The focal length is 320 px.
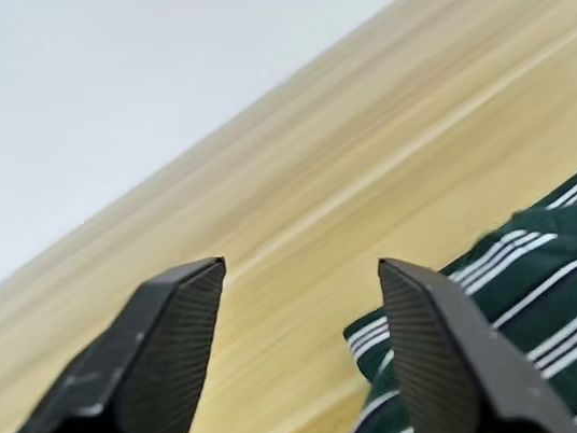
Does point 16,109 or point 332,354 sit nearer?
point 332,354

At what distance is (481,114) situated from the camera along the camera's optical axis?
0.250 metres

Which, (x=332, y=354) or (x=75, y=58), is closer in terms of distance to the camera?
(x=332, y=354)

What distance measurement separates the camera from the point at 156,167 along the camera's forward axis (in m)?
0.498

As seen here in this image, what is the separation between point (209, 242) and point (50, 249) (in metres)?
0.350

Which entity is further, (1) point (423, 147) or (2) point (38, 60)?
(2) point (38, 60)

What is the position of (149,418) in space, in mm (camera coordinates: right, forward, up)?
(-25, 58, -36)

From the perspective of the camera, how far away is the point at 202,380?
3.27 inches

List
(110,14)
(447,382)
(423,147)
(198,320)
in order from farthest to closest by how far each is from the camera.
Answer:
(110,14) > (423,147) > (198,320) > (447,382)

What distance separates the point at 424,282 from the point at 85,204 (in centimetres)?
53.8

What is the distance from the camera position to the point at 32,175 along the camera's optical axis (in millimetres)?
459

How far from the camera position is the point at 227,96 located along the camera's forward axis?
484 millimetres

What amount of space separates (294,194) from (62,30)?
35.1 cm

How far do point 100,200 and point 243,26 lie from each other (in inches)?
12.76

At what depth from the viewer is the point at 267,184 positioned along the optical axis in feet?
1.125

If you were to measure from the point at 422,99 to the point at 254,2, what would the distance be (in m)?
0.278

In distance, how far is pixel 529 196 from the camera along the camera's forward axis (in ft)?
0.600

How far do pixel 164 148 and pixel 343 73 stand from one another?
10.87 inches

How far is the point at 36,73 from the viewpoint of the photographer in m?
0.411

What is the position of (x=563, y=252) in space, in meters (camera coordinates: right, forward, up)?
(0.129, 0.149, -0.017)

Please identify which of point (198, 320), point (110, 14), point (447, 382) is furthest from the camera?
point (110, 14)

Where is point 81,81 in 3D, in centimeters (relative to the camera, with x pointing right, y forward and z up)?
(-26.3, 42.8, 17.2)

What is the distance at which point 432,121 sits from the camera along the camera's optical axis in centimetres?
27.4
